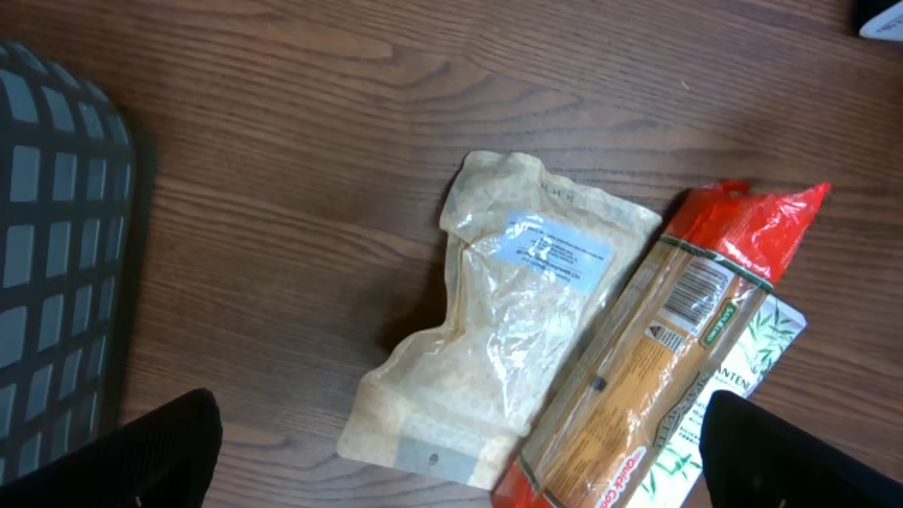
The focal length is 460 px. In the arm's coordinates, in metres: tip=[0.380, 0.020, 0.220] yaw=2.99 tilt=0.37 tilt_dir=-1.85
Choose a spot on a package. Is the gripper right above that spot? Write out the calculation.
Package: pixel (546, 237)
Where the gripper would land: (435, 274)
Gap right in the image ~ 0.068 m
Gap up in the image ~ 0.028 m
Image right, in the arm's axes = (cos(yaw), sin(yaw)) = (cos(2.99), sin(2.99)) = (-0.989, 0.151)
Image up, in the arm's axes = (-sin(yaw), cos(yaw)) = (-0.151, -0.989)
Move = gap right * image right + gap up * image up = 0.068 * (-0.989, 0.151) + 0.028 * (-0.151, -0.989) = (-0.071, -0.017) m
Goal = tip + move = (0.380, 0.020) + (-0.071, -0.017) = (0.309, 0.003) m
Length of the move = sqrt((-0.071)**2 + (-0.017)**2) = 0.073 m
Lined up (within 0.02 m)? 0.073 >= 0.02, so no
